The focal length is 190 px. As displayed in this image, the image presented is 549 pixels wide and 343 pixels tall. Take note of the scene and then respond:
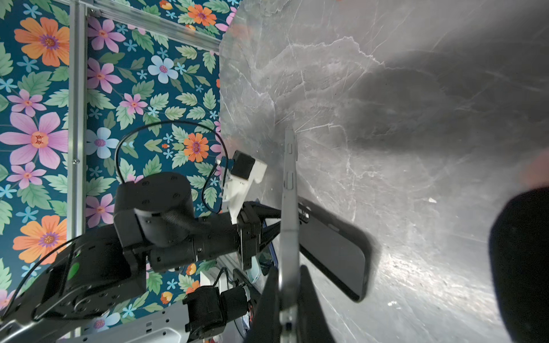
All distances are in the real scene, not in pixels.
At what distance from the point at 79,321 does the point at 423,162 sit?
1.208 feet

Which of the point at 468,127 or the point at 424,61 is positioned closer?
the point at 468,127

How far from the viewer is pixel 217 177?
0.78 metres

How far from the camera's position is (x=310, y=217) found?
12.08 inches

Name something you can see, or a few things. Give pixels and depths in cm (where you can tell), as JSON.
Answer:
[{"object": "case", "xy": [332, 252], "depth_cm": 26.9}, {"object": "phone", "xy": [289, 193]}]

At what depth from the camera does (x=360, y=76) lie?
9.10 inches

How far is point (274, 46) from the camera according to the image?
39.3cm

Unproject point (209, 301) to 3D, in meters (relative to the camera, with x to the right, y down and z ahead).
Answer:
(-0.173, 0.283, 0.428)

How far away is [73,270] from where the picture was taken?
7.88 inches

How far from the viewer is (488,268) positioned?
5.67 inches

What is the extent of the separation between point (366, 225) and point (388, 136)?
0.10 m

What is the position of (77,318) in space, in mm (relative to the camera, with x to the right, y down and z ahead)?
(-210, 143, 194)

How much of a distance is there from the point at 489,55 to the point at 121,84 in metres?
0.85

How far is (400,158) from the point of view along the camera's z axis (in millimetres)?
195

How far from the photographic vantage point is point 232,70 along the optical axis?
59.7 cm

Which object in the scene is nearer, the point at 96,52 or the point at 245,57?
the point at 245,57

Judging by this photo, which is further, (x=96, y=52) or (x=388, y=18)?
(x=96, y=52)

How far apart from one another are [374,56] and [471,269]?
210 mm
